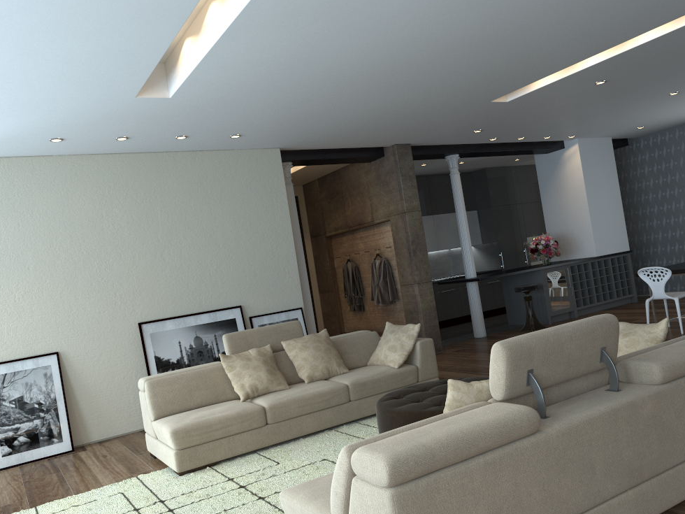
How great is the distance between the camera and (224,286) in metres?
7.23

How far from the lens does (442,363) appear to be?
310 inches

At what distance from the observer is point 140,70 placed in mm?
4481

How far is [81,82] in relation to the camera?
4.54m

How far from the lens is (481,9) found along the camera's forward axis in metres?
4.30

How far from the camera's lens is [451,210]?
41.2 ft

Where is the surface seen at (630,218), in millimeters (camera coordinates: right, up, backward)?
(5575, 743, -11945)

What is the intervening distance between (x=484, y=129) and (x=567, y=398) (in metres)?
6.19

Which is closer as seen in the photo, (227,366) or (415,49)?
(415,49)

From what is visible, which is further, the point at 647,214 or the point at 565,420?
the point at 647,214

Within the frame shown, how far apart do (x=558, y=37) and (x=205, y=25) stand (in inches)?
113

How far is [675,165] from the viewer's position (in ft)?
36.3

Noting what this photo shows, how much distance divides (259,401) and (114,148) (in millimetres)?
3212

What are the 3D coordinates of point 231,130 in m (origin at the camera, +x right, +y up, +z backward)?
(-1.17, 1.33, -6.55)

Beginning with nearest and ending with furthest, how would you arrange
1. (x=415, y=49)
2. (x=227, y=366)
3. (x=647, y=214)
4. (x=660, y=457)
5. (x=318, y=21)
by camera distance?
(x=660, y=457) → (x=318, y=21) → (x=415, y=49) → (x=227, y=366) → (x=647, y=214)

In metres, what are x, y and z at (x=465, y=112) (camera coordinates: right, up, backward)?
(1.47, 1.72, -7.37)

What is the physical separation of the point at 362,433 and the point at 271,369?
1034 millimetres

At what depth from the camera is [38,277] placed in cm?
627

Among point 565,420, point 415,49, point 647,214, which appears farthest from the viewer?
point 647,214

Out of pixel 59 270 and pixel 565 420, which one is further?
pixel 59 270

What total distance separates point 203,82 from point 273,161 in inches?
110

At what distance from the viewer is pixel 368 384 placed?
5.51m

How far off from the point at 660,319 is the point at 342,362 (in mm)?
5307
